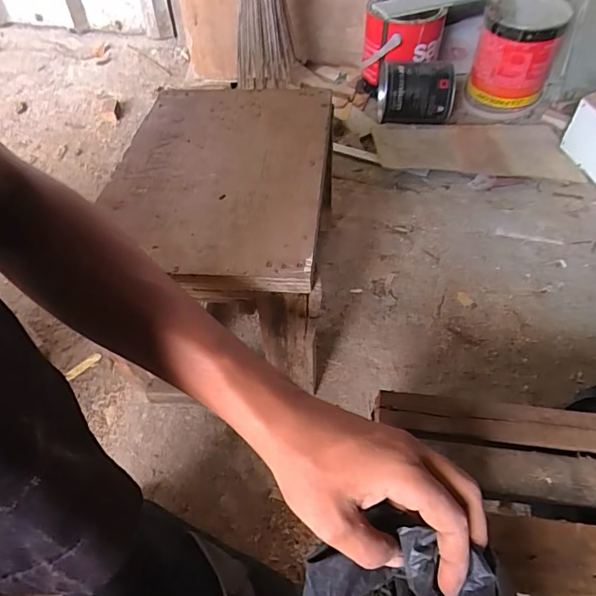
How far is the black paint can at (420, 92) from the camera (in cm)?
86.8
